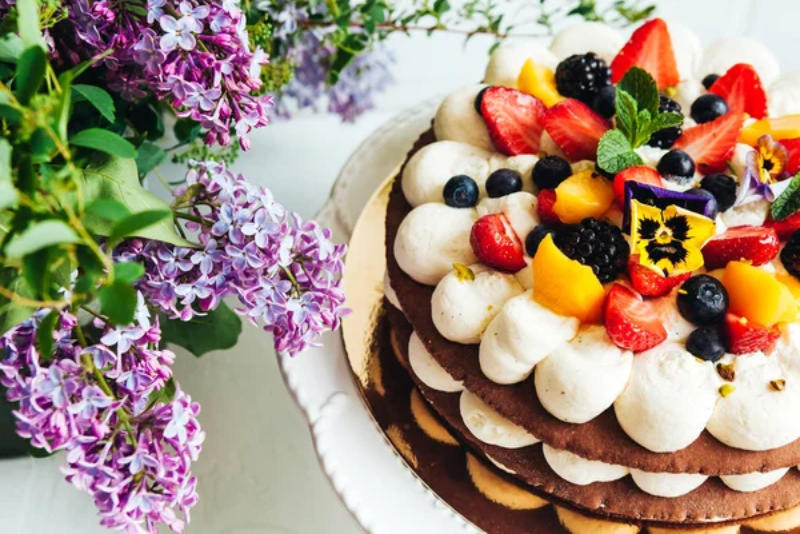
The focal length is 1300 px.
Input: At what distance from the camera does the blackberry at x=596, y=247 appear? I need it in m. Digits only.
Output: 0.470
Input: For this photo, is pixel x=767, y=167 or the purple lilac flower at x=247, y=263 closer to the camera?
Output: purple lilac flower at x=247, y=263
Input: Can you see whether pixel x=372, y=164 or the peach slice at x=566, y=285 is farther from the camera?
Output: pixel x=372, y=164
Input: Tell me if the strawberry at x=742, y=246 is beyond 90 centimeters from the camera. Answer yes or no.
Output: No
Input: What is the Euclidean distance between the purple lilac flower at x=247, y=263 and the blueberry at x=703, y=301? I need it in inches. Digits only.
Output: 6.4
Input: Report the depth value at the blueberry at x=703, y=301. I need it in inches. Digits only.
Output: 18.2
